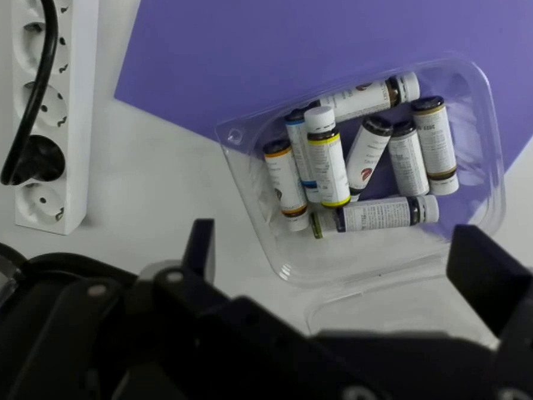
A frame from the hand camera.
The bottles less wide than 50 mm?
Answer:
Yep
I'd like the real length of the bottles, please. No need to be exact.
Answer:
79 mm
Tell me the distance between the camera and the bottles. No need to be exact.
Answer:
327 mm
